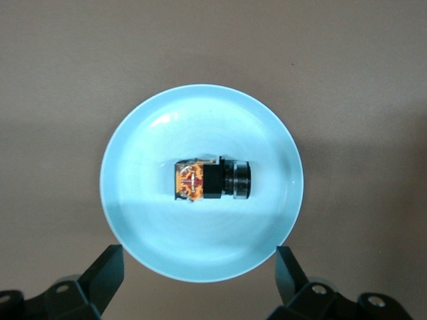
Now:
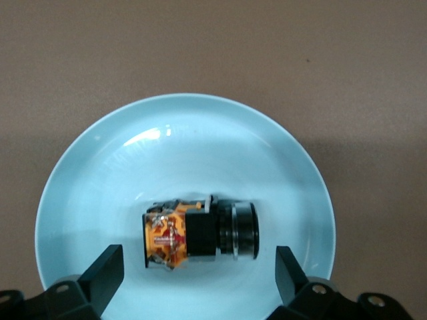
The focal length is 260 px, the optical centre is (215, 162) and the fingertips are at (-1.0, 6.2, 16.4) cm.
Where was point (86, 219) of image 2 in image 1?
[131, 169]
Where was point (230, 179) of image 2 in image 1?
[234, 145]
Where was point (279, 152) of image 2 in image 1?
[269, 129]
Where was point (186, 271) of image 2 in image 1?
[201, 203]
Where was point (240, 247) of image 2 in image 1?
[238, 189]
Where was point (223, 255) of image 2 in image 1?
[226, 194]
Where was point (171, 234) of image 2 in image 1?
[193, 178]
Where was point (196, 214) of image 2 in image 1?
[210, 165]
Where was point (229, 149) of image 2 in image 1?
[234, 125]
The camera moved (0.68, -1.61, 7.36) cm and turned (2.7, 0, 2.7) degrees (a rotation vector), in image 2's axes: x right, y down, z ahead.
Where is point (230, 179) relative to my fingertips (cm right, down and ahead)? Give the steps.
In image 1: (234, 145)
Lens distortion: small
Without the rotation = (234, 145) rotated by (-2.7, 0, -2.7) degrees = (233, 156)
Parallax in y = 156 - 179 = -23 px
Pixels from centre = 156 - 162 = -6 px
Depth = (focal length * move down - pixels from centre * move ahead) / parallax = (260 * (-1.61) - (-6) * 7.36) / (-23) = (-418.6 - (-44.16)) / (-23) = -374.44 / (-23) = 16.3 cm
Right of the camera = (x - centre x) * depth / focal length = (230 - 215) * 16.3 / 260 = 0.9 cm
Down from the camera = (y - centre y) * depth / focal length = (179 - 162) * 16.3 / 260 = 1.1 cm
From the fingertips = (right, down, depth) - fingertips = (0.9, 1.1, 16.3) - (-1.0, 6.2, 16.4) = (1.9, -5.1, -0.1) cm
Is that point where the fingertips would close? no
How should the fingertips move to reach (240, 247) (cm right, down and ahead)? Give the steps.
In image 1: (238, 189)
Lens distortion: small
Without the rotation = (238, 189) rotated by (-2.7, 0, -2.7) degrees = (240, 200)
Parallax in y = 200 - 247 = -47 px
Pixels from centre = 200 - 162 = 38 px
Depth = (focal length * move down - pixels from centre * move ahead) / parallax = (260 * (-1.61) - 38 * 7.36) / (-47) = (-418.6 - 279.68) / (-47) = -698.28 / (-47) = 14.9 cm
Right of the camera = (x - centre x) * depth / focal length = (240 - 215) * 14.9 / 260 = 1.4 cm
Down from the camera = (y - centre y) * depth / focal length = (247 - 162) * 14.9 / 260 = 4.9 cm
From the fingertips = (right, down, depth) - fingertips = (1.4, 4.9, 14.9) - (-1.0, 6.2, 16.4) = (2.4, -1.3, -1.5) cm
Is that point where the fingertips would close? maybe
